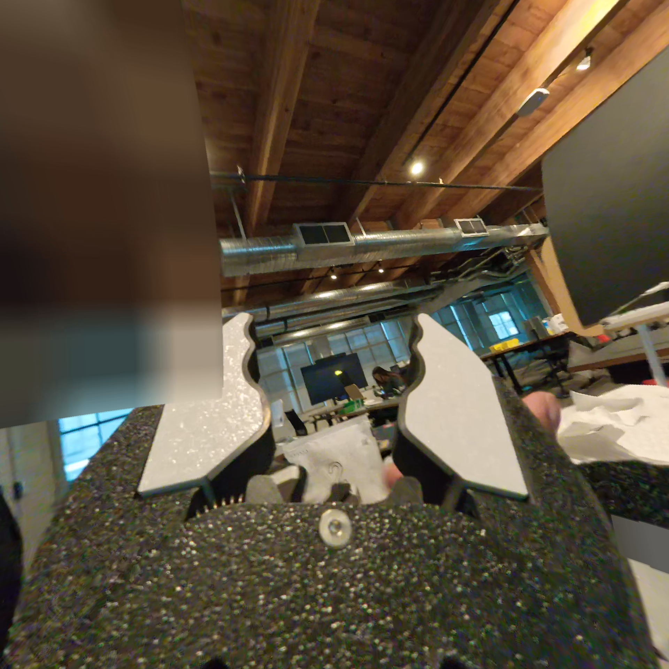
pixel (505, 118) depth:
2.978 m
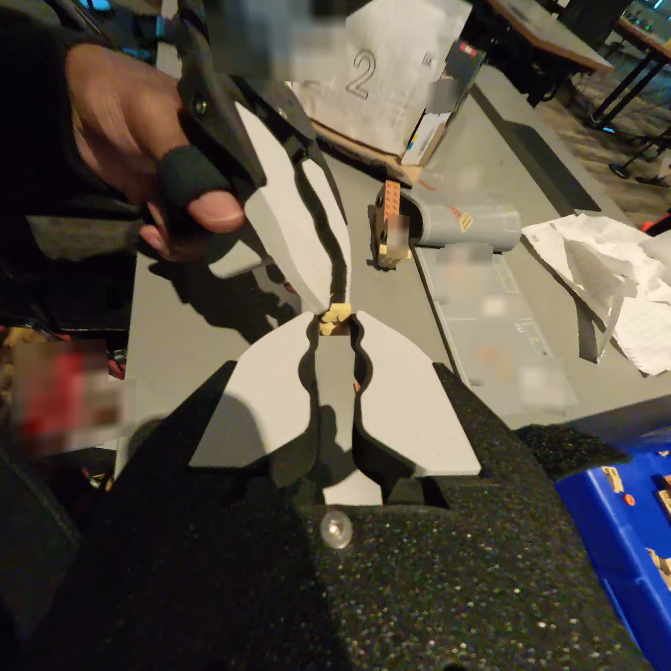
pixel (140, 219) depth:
0.346 m
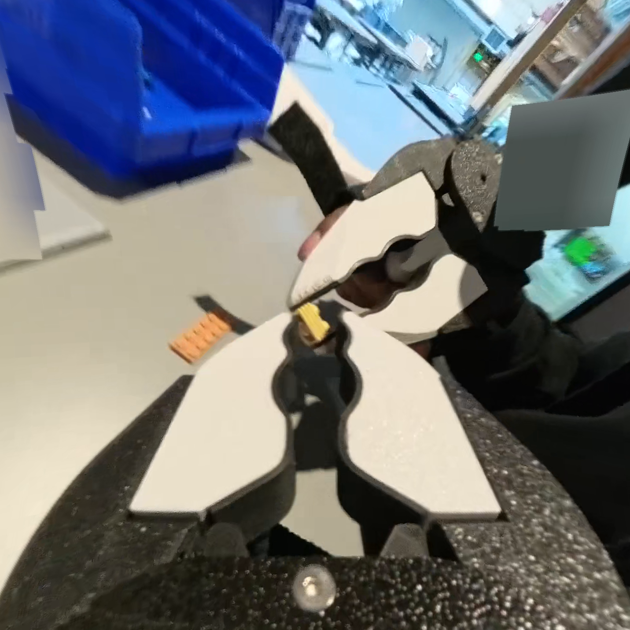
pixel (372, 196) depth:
0.161 m
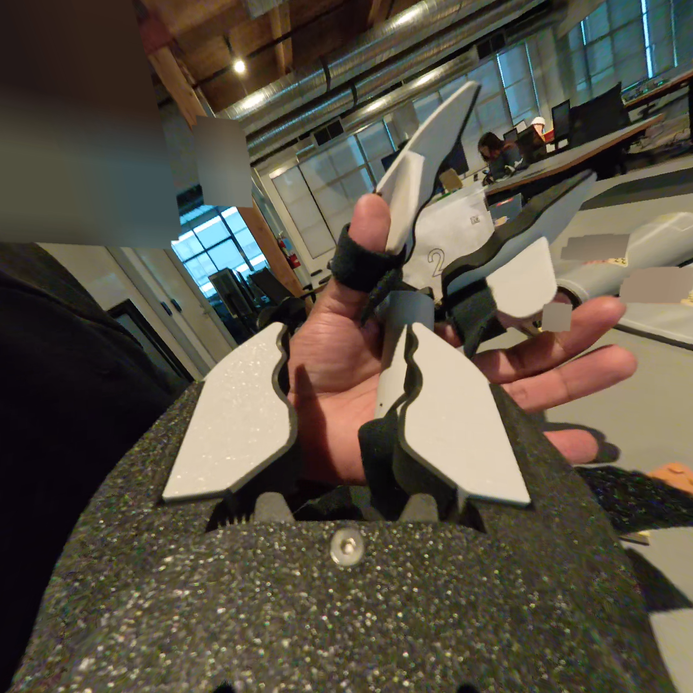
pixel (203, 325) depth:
3.726 m
